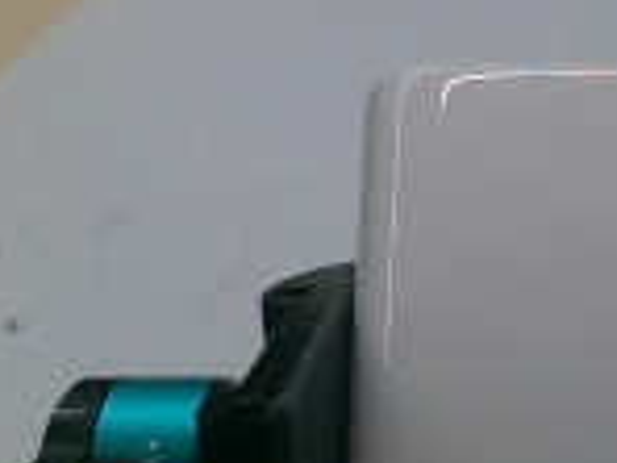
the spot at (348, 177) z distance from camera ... 0.31 metres.
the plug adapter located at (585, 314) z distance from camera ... 0.09 metres.
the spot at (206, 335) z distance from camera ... 0.29 metres.
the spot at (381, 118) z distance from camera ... 0.11 metres.
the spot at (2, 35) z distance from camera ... 0.41 metres.
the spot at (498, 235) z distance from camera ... 0.10 metres.
